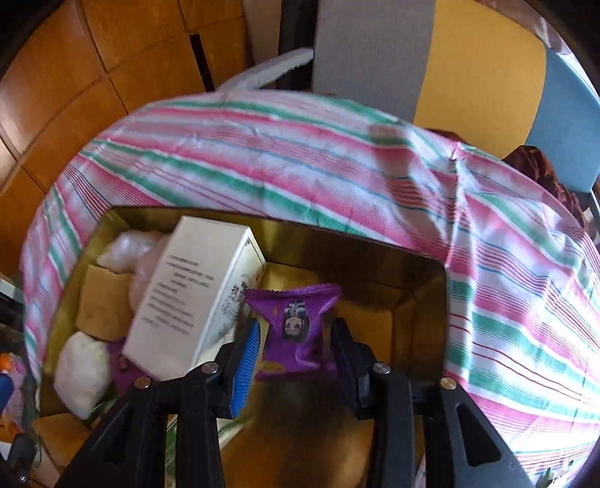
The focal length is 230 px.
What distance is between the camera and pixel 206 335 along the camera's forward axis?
10.2 centimetres

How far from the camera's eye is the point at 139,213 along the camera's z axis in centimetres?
15.8

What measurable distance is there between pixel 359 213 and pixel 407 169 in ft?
0.236

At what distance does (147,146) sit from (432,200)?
41.5 centimetres

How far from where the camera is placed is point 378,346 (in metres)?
0.137

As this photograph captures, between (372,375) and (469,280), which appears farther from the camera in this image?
(469,280)

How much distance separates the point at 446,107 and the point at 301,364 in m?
0.769

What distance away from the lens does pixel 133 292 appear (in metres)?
0.139

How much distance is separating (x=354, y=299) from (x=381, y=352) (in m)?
0.041

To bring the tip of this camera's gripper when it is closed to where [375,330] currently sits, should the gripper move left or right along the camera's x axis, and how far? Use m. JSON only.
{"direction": "right", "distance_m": 0.052}

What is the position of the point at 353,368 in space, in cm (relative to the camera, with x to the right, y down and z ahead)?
(2.2, 4.1, 8.0)

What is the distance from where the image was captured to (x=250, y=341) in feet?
0.320

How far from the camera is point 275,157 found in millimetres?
228

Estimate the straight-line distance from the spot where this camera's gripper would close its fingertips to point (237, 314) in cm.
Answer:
3.5

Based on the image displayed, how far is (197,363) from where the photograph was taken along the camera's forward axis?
0.096 meters

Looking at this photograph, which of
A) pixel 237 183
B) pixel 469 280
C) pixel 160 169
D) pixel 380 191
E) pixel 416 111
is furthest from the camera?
pixel 416 111

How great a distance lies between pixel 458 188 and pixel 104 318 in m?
0.329

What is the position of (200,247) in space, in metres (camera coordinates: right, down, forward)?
(-0.053, -0.008, 0.122)

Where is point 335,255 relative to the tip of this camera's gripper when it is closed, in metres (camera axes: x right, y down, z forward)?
(0.023, -0.040, 0.006)

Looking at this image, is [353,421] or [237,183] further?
[237,183]

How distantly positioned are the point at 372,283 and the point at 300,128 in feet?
0.681

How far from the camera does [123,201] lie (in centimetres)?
23.7

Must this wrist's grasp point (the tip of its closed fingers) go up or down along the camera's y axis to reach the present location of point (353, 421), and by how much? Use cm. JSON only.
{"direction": "down", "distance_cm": 6.4}

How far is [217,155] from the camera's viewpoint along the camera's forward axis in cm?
24.4

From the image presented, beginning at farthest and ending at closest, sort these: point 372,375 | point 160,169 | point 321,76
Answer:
point 321,76
point 160,169
point 372,375

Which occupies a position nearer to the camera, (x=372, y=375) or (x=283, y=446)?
(x=372, y=375)

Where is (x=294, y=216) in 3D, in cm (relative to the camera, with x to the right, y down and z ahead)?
(0.0, -3.8, 19.0)
